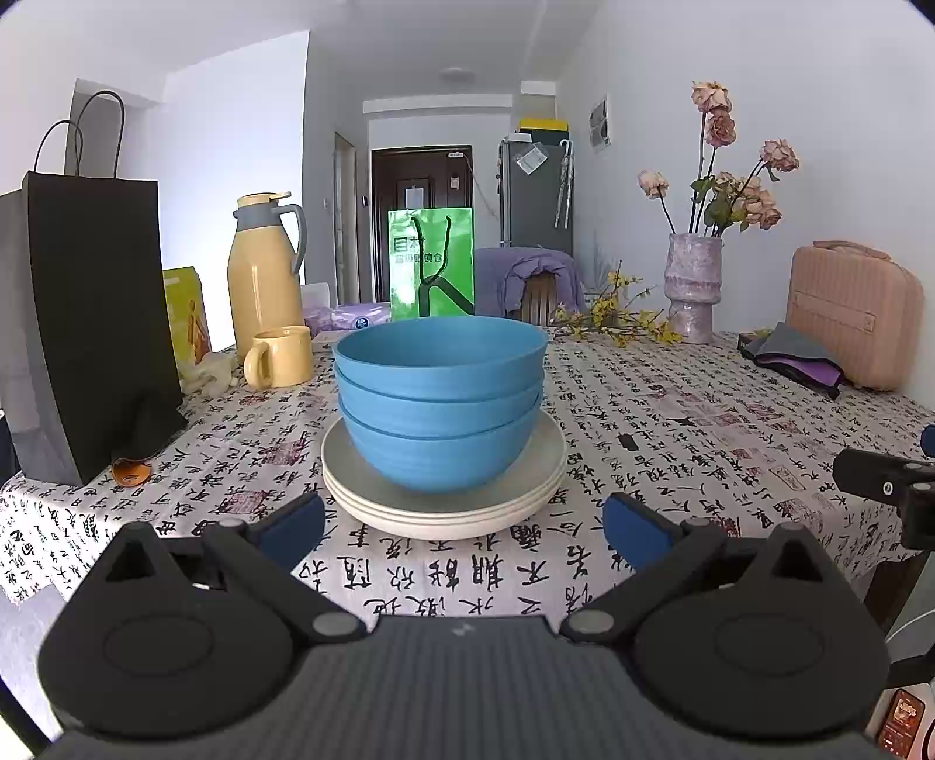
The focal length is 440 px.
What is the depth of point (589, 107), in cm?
245.3
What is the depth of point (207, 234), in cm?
271.6
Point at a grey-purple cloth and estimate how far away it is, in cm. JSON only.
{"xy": [501, 270], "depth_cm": 150.0}
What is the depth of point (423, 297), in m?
0.861
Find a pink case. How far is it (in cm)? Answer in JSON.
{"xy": [835, 278], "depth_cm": 58.0}
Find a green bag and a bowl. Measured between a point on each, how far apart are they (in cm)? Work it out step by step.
Green bag: pixel (430, 241), depth ≈ 82.9 cm
Bowl: pixel (414, 370), depth ≈ 23.5 cm
Offset in the image plane ≈ 28.5 cm
Depth offset = 82.9 - 23.5 = 59.4 cm
Total distance = sqrt(offset in the image plane^2 + depth offset^2) = sqrt(28.5^2 + 59.4^2) = 65.9 cm
